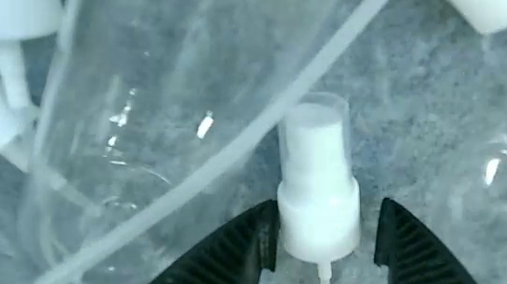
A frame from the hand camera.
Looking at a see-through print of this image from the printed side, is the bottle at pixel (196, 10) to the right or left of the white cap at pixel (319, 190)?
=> Left
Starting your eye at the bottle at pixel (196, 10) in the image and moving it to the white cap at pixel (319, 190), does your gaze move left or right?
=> Right
